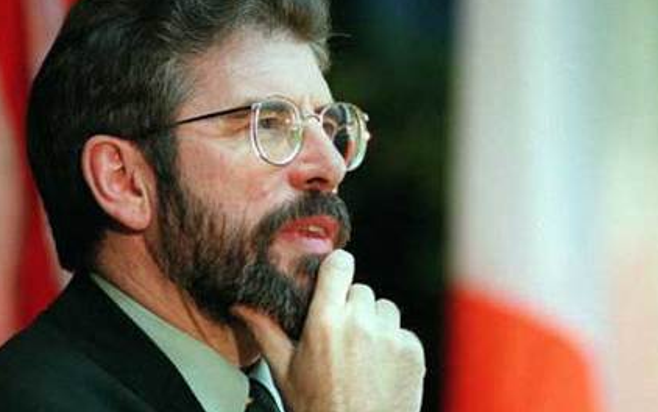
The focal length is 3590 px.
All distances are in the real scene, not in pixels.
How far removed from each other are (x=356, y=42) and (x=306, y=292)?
5204mm

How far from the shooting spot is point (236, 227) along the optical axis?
4993mm

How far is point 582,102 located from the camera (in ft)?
25.4

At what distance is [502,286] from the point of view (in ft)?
25.0

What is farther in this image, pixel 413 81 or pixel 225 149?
pixel 413 81

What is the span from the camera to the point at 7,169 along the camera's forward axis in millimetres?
7582

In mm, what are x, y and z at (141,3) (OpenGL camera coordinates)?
(-264, 284, -5054)

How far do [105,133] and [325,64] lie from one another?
0.54m

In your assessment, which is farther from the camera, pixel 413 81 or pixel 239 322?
pixel 413 81

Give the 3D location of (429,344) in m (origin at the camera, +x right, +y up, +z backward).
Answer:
(0.28, -0.38, -10.02)

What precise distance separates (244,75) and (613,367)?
2.71 metres

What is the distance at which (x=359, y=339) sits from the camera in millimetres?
4788

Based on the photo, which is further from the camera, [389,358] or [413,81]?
[413,81]

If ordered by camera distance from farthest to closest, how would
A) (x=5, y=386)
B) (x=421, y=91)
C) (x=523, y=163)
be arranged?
(x=421, y=91)
(x=523, y=163)
(x=5, y=386)

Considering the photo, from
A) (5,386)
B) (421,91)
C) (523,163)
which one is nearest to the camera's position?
(5,386)

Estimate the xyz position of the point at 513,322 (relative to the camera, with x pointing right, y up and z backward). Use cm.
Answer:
(39, -25, -758)

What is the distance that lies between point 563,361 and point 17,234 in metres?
1.19

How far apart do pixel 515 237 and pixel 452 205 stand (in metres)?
1.03

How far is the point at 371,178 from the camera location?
32.8 feet

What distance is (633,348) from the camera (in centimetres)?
762

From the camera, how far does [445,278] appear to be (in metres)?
9.90

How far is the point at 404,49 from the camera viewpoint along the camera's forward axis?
1013cm

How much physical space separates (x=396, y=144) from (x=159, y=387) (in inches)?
210
